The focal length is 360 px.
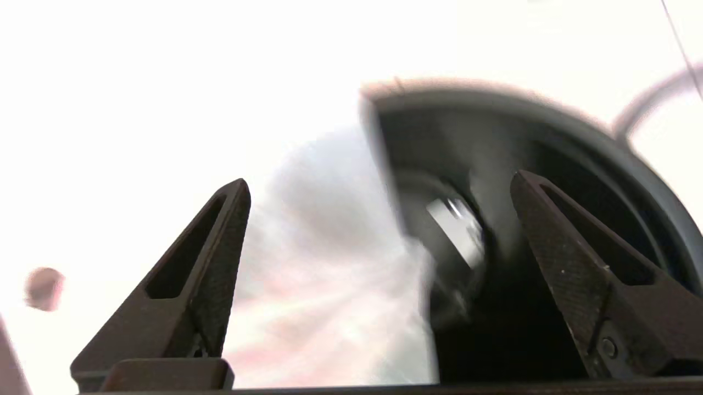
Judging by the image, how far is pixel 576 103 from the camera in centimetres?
39.7

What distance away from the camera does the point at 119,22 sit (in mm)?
420

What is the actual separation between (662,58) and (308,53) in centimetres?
39.2

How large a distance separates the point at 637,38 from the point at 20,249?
78.1 centimetres

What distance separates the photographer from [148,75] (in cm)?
42.3

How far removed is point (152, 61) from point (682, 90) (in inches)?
23.79

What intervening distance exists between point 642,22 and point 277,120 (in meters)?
0.420

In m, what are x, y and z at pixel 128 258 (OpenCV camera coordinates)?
(-0.279, 0.069, 0.445)

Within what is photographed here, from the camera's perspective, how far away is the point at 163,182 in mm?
433

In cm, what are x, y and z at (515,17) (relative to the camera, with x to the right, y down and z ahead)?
(18.4, -20.8, 39.3)

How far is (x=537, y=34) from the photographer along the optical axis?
0.394 metres

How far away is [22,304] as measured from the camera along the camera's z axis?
461 millimetres

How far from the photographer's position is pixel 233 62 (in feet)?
1.360

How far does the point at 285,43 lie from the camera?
409mm

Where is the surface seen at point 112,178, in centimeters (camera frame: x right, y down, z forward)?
(-29.3, -3.2, 43.7)

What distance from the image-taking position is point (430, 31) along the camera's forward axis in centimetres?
40.0

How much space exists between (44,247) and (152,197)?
6.37 inches

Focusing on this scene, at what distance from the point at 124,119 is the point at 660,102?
2.029ft
